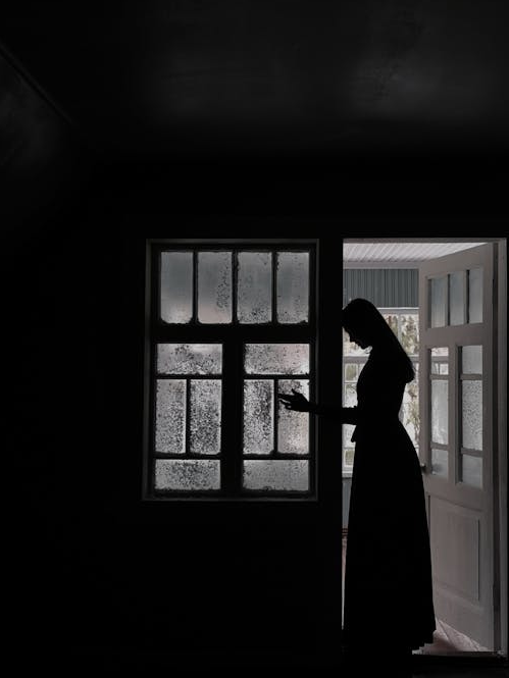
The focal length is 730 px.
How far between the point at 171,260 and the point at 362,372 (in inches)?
48.2

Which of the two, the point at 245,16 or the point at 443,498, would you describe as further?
the point at 443,498

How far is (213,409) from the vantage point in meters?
3.92

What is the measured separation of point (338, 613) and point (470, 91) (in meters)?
2.57

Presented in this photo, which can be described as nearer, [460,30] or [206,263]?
[460,30]

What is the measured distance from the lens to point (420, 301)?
462 cm

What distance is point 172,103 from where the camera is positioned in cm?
300

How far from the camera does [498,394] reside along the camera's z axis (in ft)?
12.5

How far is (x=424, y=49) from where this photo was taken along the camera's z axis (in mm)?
2458

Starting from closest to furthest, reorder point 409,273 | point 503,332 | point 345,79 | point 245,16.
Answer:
1. point 245,16
2. point 345,79
3. point 503,332
4. point 409,273

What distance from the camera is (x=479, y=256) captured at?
396 cm

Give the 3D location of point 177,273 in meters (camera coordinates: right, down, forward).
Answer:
(-0.42, -0.36, 3.98)

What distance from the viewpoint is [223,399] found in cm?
390

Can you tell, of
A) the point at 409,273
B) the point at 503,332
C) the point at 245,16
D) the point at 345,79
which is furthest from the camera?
the point at 409,273

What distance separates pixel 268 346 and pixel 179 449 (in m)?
0.73

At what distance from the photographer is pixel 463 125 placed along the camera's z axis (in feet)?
10.7

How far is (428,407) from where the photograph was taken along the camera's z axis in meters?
4.56

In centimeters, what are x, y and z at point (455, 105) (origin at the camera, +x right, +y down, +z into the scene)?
(84, -97, 301)

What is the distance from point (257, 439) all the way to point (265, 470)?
169mm

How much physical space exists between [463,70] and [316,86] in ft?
1.78

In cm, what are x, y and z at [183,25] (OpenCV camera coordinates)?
(-23, -99, 231)

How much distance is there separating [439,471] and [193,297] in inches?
72.8
